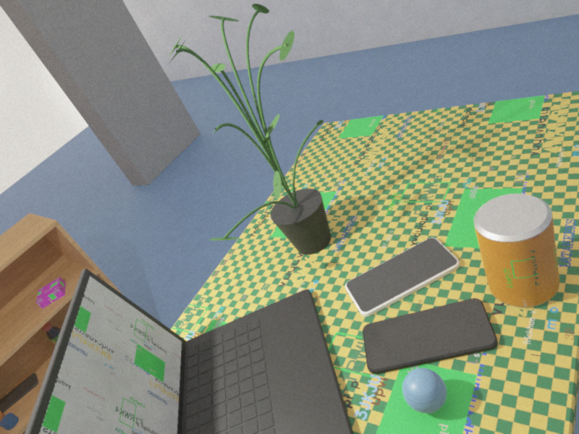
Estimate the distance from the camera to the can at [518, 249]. It's 459 millimetres away.
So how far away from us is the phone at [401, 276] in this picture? Its depth is about 611 millimetres.
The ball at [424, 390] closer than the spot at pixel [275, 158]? Yes.
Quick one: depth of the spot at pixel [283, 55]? About 499 millimetres from the camera.
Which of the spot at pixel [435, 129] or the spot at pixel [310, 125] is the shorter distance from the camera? The spot at pixel [435, 129] is in front.
